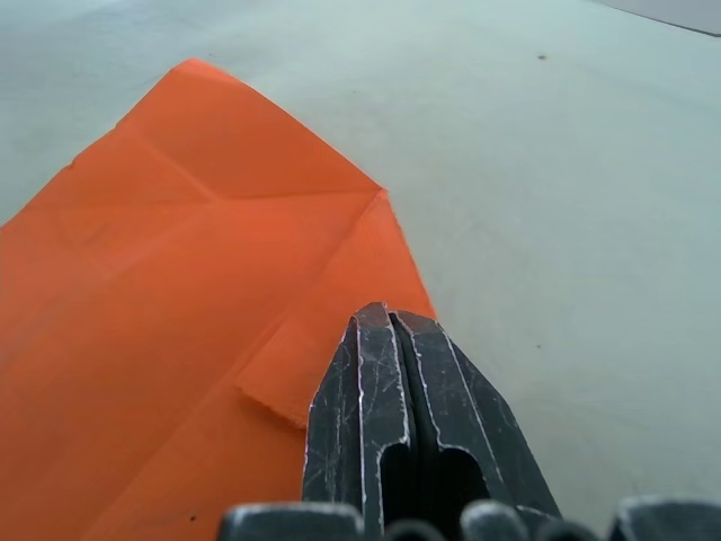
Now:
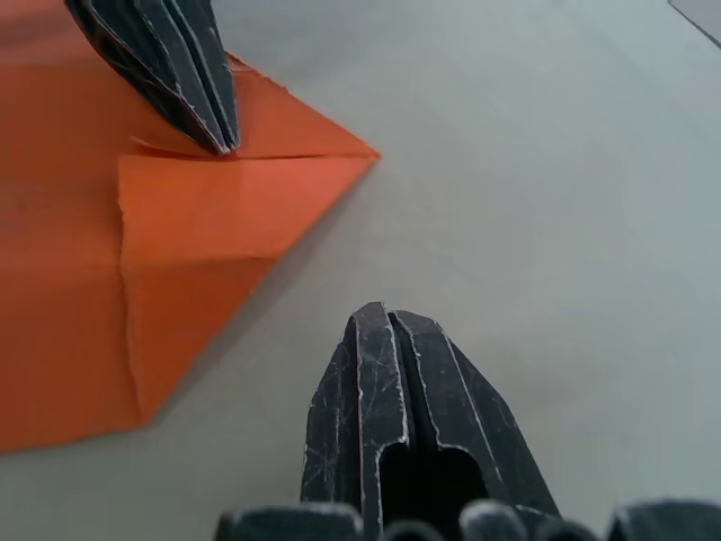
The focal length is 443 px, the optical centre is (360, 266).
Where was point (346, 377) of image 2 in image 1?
on the gripper
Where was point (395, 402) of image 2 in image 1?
on the gripper
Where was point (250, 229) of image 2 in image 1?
hidden
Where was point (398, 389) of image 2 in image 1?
on the gripper
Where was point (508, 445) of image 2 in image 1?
on the gripper
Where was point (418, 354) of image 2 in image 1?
on the gripper
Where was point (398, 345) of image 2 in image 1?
on the gripper
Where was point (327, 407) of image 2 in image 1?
on the gripper
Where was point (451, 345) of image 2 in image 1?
on the gripper
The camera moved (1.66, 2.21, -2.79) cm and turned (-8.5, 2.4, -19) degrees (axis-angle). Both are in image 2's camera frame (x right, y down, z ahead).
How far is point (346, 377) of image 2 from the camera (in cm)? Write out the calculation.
Match in image 1: it moves with the camera, so can't triangulate
Depth by eye ≈ 6.9 cm
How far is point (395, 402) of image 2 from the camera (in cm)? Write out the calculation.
Match in image 1: it moves with the camera, so can't triangulate
Depth by eye ≈ 6.2 cm
